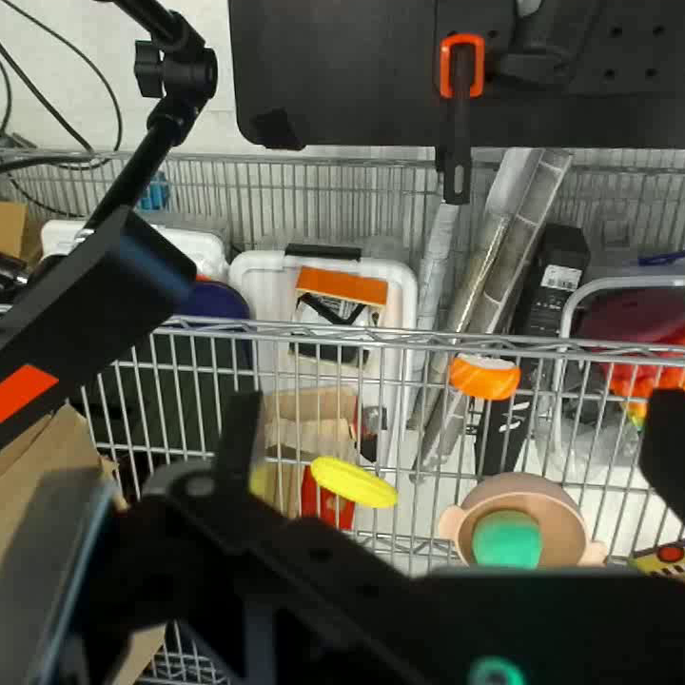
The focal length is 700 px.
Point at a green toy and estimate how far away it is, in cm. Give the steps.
Location: (505, 540)
Edges: (472, 539), (540, 539)
Size in pixels = 540 - 472 = 68 px
True size ~ 6.4 cm
Depth = focal length * true size / size in pixels = 700 * 6.4 / 68 = 65.9 cm
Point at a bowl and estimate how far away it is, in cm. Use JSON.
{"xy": [569, 526], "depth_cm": 66.4}
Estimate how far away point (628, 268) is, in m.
1.12
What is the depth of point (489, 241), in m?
1.20
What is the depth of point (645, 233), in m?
1.18
